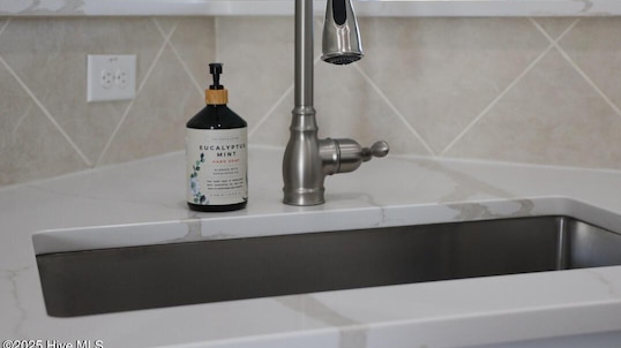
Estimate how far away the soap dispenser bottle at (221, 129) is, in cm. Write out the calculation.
Edge pixels: (215, 63), (217, 211)
Actual size ≈ 18.6 cm
Apparent size = sqrt((217 - 215)^2 + (211 - 63)^2) = 148 px
Focal length ≈ 790 px
Distance = focal length * actual size / apparent size = 790 * 18.6 / 148 = 99.3 cm
